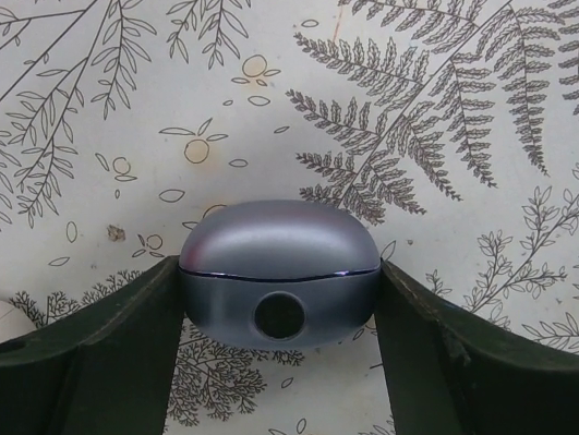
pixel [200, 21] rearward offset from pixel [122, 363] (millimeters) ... 48
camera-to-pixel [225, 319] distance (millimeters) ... 127
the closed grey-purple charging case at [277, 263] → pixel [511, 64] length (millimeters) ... 100
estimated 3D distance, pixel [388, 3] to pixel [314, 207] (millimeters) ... 69
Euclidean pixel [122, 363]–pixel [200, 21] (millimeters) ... 105
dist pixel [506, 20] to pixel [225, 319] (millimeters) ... 130
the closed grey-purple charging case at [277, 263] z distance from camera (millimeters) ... 123
